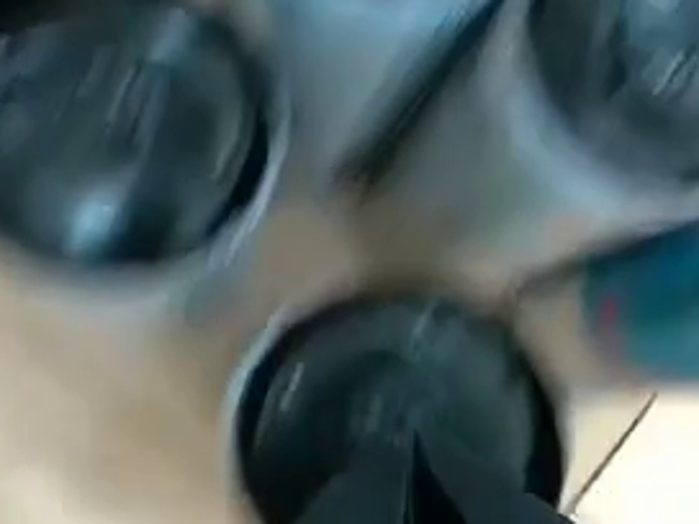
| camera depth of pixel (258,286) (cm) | 33 |
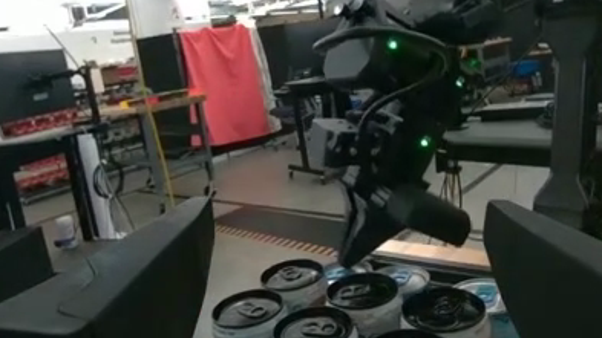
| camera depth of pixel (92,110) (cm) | 331 |
